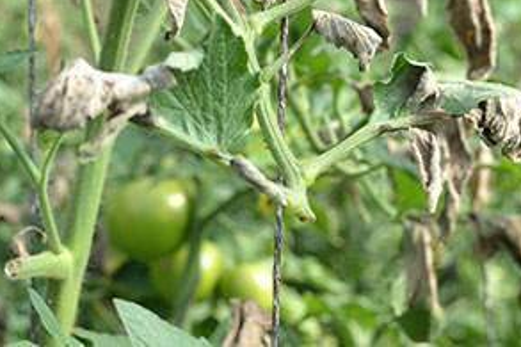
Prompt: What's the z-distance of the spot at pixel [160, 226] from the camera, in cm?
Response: ~159.4 cm

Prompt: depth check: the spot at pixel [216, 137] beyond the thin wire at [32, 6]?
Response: no

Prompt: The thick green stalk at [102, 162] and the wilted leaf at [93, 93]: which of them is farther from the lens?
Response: the thick green stalk

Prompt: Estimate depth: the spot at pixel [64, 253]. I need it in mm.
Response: ~1266 mm

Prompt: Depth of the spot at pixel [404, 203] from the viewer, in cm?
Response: ~152.5 cm

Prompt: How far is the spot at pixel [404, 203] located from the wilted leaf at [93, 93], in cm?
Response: ~58.1 cm

